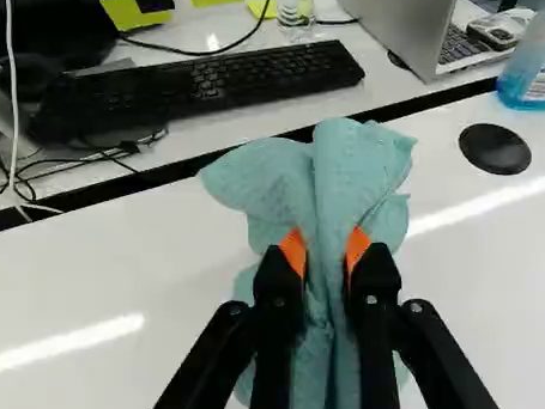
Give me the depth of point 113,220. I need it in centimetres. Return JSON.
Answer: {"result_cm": 35.9}
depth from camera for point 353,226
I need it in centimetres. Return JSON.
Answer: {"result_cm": 13.8}
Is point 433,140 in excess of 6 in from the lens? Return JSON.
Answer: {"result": true}
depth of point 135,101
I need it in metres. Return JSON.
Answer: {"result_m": 0.408}
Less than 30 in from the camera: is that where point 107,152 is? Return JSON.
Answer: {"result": true}
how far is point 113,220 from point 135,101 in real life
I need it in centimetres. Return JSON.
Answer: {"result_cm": 16.3}
